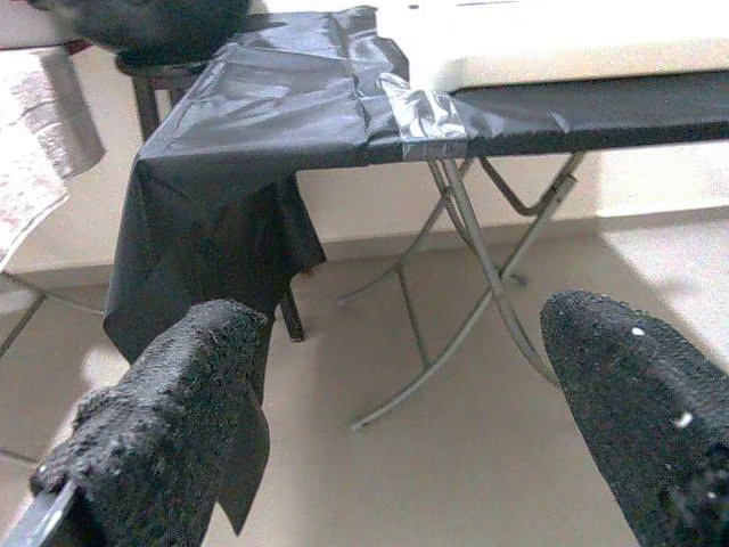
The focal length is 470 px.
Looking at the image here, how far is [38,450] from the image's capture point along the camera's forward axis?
951 millimetres

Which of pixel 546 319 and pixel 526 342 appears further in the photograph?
pixel 526 342

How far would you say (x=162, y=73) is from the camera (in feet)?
2.707

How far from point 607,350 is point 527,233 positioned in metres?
0.766

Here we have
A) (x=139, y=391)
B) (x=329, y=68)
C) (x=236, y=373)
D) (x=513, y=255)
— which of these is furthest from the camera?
(x=513, y=255)

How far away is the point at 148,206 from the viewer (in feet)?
1.302

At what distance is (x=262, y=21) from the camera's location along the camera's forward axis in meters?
0.845

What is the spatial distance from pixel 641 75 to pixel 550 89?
11.9 cm

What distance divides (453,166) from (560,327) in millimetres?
570

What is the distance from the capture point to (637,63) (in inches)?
19.72

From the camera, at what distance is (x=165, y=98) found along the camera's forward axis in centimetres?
93.3

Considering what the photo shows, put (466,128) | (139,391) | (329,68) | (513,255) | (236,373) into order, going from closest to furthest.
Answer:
(139,391) → (236,373) → (466,128) → (329,68) → (513,255)

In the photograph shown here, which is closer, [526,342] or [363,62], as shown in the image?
[363,62]

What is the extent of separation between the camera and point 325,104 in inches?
18.21

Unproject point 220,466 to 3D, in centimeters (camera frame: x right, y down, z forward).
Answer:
(-2.6, 3.3, 8.0)

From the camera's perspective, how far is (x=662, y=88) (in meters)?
0.473

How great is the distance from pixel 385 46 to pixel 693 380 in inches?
26.54

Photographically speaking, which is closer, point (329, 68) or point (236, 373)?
point (236, 373)

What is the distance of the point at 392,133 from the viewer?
394 mm

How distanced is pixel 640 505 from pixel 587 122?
0.399 metres

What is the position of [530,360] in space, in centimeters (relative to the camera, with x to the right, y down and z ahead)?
(30.5, 16.5, 89.0)

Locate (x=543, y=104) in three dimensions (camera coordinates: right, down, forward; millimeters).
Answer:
(165, -161, 442)

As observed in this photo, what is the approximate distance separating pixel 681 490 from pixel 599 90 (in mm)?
499
